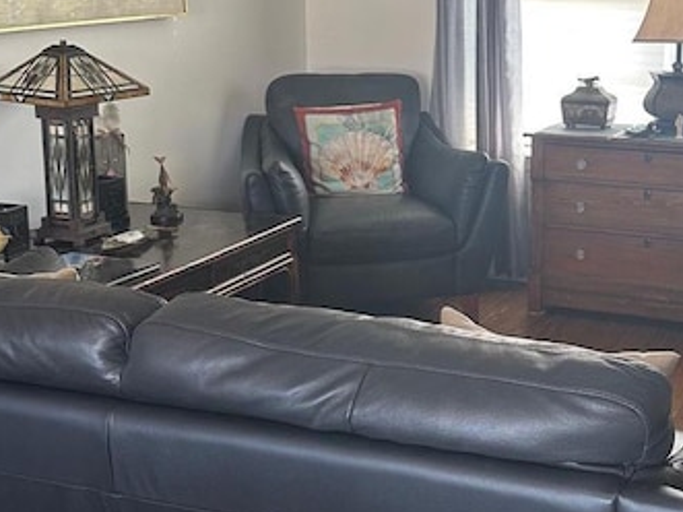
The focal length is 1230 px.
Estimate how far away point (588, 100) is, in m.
4.820
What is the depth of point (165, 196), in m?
3.880
